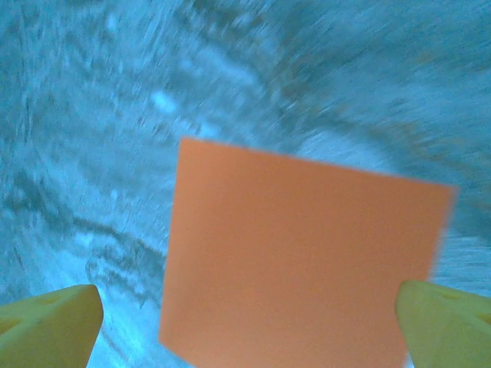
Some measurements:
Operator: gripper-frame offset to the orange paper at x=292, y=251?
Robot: right 3.1 cm, down 5.6 cm, forward 9.6 cm
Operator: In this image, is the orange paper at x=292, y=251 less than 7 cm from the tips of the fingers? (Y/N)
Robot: N
